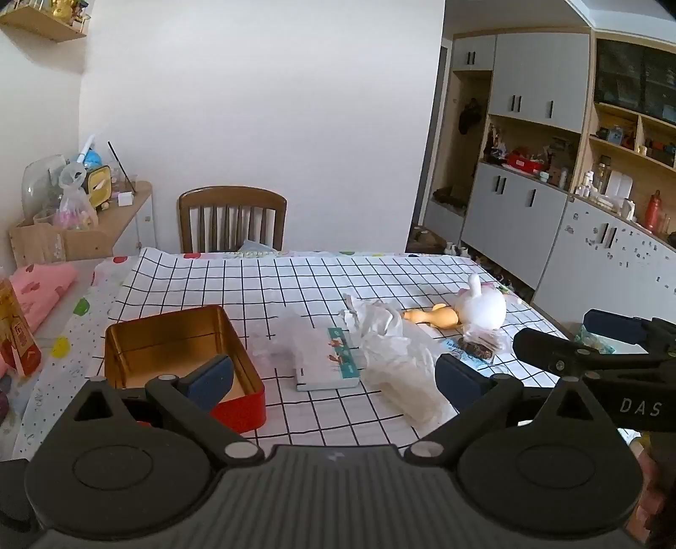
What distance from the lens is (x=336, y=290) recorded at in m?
0.65

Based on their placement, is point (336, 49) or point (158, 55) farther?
point (336, 49)

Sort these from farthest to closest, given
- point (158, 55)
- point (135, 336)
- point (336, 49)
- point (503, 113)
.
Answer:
point (503, 113) > point (336, 49) > point (158, 55) > point (135, 336)

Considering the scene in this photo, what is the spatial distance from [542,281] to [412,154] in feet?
4.79

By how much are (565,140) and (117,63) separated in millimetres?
2963

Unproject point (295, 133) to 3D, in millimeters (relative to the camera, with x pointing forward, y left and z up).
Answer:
(1240, 170, 631)

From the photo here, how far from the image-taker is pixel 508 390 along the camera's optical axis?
0.263 feet

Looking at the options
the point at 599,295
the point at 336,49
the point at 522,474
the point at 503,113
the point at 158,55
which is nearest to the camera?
the point at 522,474

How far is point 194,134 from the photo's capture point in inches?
43.09

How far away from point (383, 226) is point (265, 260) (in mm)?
1016

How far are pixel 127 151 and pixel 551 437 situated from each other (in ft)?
4.71

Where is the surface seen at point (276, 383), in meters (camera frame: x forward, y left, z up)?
(0.409, 0.079, -0.137)

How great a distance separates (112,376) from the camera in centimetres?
31.0

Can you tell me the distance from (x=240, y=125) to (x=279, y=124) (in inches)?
6.60

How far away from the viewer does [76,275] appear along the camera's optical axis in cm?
52.7

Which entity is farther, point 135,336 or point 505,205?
point 505,205

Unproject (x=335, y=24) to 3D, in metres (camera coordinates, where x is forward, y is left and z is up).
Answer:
(1.030, -0.001, 1.110)

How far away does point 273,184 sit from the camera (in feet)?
4.33

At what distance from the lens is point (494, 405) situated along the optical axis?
2.86 inches

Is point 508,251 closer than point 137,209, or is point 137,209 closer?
point 137,209

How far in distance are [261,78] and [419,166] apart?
0.88 meters

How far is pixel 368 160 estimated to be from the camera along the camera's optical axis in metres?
1.41

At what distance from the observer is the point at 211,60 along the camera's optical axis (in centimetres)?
96.1
